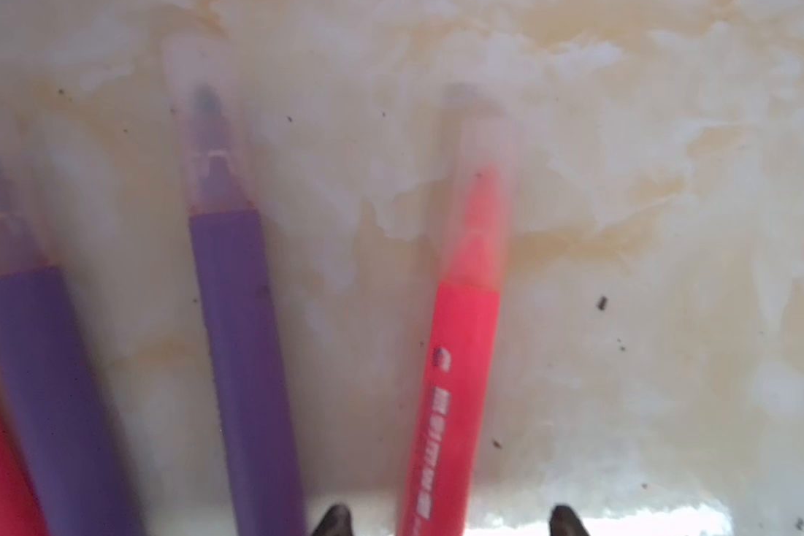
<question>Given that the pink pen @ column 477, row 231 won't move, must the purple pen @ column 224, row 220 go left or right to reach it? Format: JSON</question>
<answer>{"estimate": "right"}</answer>
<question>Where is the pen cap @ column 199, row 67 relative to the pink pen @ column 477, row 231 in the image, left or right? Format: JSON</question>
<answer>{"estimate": "left"}</answer>
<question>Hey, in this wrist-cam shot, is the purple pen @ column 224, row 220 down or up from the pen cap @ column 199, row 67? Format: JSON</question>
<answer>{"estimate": "down"}</answer>
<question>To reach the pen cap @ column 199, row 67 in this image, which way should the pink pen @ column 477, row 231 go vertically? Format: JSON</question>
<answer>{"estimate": "up"}</answer>
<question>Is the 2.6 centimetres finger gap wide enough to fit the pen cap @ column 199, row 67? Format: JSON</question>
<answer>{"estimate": true}</answer>
